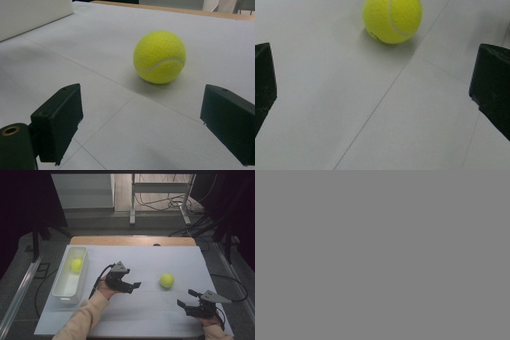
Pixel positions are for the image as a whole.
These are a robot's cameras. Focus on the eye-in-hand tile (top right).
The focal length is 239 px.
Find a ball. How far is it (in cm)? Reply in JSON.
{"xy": [391, 13], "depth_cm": 24.3}
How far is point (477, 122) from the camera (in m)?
0.24
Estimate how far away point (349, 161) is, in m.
0.20
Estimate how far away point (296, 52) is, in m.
0.26
